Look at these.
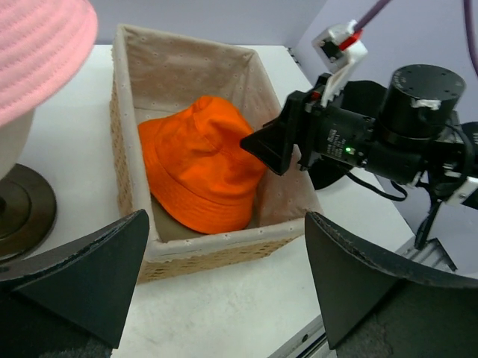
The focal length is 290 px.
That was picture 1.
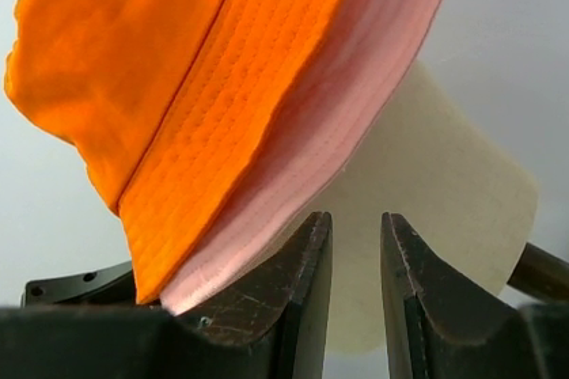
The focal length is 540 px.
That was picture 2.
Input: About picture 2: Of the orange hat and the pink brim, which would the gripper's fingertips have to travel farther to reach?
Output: the orange hat
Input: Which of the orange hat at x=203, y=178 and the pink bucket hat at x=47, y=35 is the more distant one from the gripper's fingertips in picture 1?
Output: the orange hat
